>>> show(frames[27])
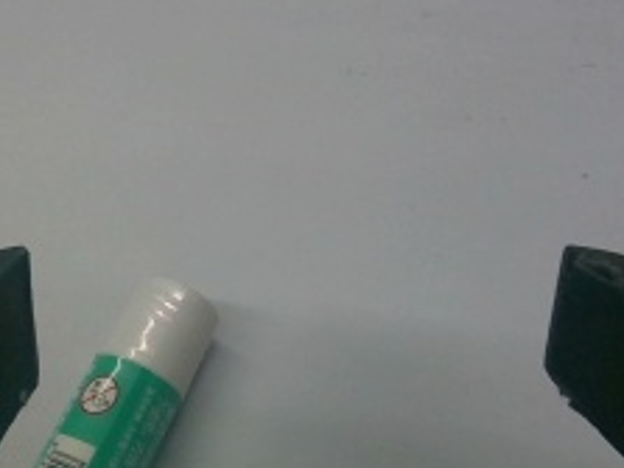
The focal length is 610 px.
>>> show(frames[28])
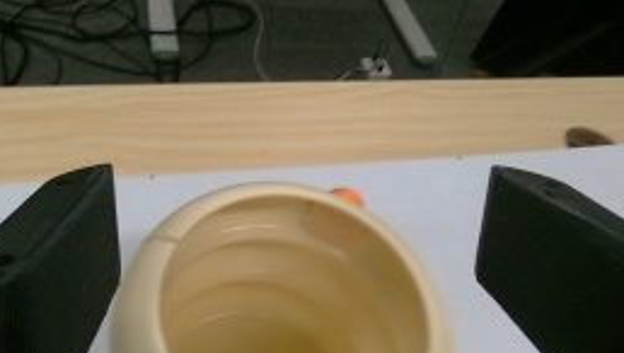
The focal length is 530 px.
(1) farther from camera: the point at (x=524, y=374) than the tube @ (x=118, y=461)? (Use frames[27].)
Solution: yes
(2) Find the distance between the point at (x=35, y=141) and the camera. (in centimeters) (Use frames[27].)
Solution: 22.9 centimetres
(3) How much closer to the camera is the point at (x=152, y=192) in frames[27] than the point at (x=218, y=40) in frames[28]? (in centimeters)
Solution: 122.1 centimetres
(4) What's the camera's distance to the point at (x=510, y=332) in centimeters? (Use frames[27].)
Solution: 18.0 centimetres
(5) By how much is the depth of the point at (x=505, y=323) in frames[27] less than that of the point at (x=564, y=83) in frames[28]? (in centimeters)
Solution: 30.1 centimetres
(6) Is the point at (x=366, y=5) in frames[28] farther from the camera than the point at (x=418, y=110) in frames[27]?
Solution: yes
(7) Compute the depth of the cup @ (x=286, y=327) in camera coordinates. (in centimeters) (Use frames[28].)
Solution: 24.0 centimetres
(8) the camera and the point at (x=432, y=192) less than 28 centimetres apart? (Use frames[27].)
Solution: yes
